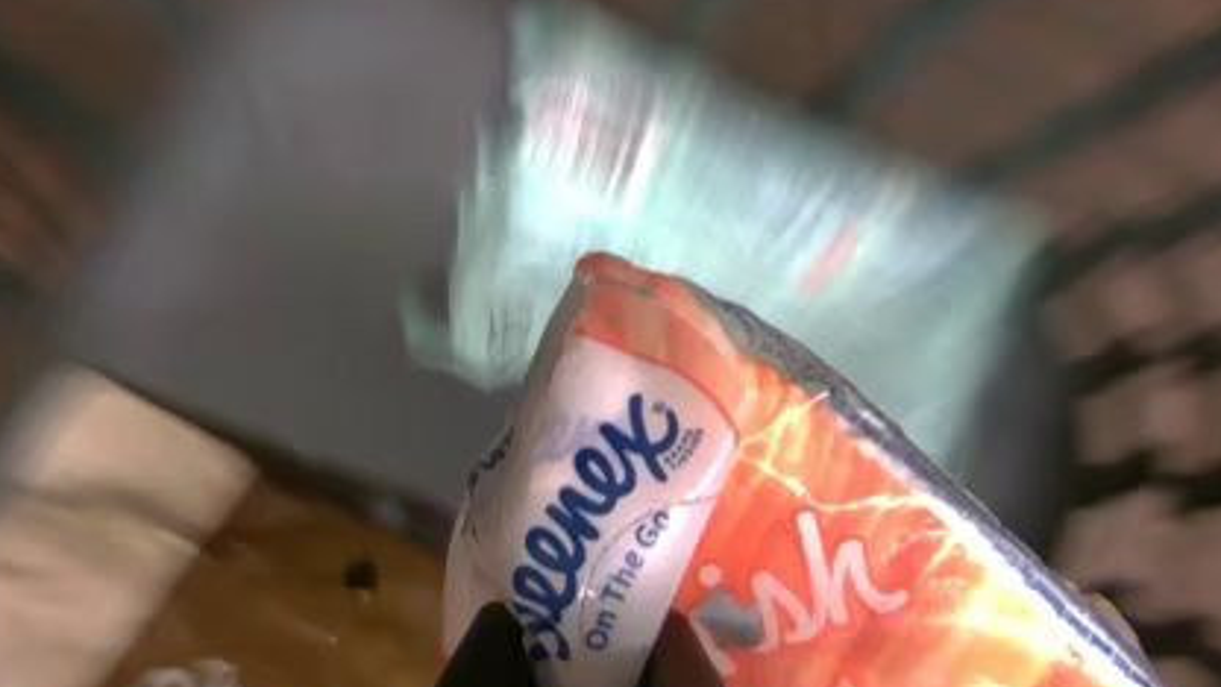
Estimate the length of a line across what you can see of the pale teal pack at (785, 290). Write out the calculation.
True span ≈ 14.5 cm
Endpoints: (476, 175), (987, 366)
Span in pixels = √((987 - 476)² + (366 - 175)²) = 546 px
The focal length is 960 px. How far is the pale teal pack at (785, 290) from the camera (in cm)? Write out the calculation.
Distance = focal length × true span / span in pixels = 960 × 14.5 / 546 = 25.5 cm
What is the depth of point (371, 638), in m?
0.226
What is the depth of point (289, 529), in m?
0.235
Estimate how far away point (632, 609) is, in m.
0.077
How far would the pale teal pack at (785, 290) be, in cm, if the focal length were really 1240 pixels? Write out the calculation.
Distance = focal length × true span / span in pixels = 1240 × 14.5 / 546 = 32.9 cm
